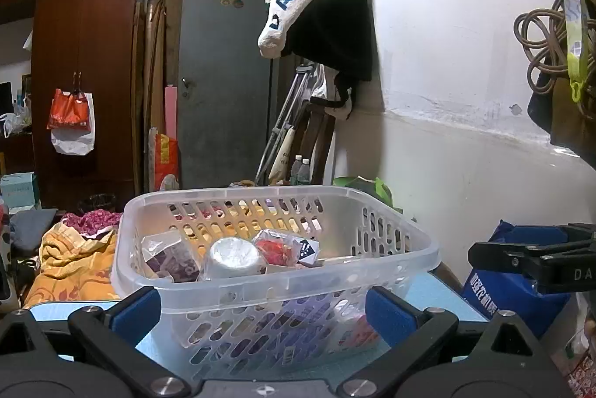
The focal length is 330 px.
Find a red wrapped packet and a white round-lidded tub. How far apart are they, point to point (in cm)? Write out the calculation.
Red wrapped packet: at (276, 248), depth ≈ 29.1 cm
White round-lidded tub: at (234, 255), depth ≈ 25.0 cm
Difference across the image ≈ 3.4 cm
Depth difference = 29.1 - 25.0 = 4.1 cm
Distance = sqrt(difference across the image^2 + depth difference^2) = sqrt(3.4^2 + 4.1^2) = 5.3 cm
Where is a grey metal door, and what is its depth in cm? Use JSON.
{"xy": [225, 80], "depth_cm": 242.6}
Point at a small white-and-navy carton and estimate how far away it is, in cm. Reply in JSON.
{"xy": [306, 248], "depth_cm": 35.3}
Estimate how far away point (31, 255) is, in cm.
93.6
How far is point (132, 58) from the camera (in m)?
1.91
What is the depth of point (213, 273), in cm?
24.2
